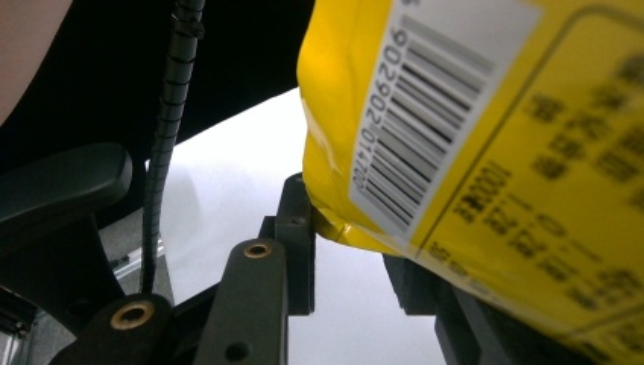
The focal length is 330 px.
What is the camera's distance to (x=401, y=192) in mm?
61

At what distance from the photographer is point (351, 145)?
6.5 centimetres

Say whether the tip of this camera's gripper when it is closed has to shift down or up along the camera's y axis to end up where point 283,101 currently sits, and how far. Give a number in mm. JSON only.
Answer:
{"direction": "up", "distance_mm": 112}

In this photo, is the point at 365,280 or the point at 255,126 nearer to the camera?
the point at 365,280

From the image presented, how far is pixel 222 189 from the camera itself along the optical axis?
33.7 centimetres

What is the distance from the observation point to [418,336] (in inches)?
7.73

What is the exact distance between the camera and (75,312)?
1.086ft

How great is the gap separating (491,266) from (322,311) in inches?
6.95

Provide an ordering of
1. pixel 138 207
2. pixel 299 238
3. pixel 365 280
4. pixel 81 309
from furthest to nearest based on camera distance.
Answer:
pixel 138 207
pixel 81 309
pixel 365 280
pixel 299 238

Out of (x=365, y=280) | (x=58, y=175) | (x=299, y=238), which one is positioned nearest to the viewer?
(x=299, y=238)

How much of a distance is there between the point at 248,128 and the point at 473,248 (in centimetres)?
37.3

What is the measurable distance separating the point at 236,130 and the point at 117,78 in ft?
1.66

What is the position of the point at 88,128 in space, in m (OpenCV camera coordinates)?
(-0.550, -0.127, 0.775)

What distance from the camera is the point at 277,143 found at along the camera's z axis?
36.9 centimetres

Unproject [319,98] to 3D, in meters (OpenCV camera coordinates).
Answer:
(0.000, -0.017, 0.066)

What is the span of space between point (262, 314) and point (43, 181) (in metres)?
0.30

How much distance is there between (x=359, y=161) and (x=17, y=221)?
0.29m

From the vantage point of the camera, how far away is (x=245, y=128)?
407 mm

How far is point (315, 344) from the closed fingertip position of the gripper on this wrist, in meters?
0.14

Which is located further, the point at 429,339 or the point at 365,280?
the point at 365,280

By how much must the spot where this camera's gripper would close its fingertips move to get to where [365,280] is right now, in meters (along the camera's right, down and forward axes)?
(0.022, 0.062, 0.118)

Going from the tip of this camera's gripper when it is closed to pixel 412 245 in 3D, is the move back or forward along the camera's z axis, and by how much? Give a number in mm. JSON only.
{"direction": "back", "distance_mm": 48}

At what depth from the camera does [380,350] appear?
0.20 m

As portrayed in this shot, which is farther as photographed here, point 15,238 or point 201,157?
point 201,157

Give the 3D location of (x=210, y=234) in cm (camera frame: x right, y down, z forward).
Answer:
(-10.0, 4.7, 29.7)

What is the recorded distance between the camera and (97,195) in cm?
25.8

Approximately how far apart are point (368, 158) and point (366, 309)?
17.7 centimetres
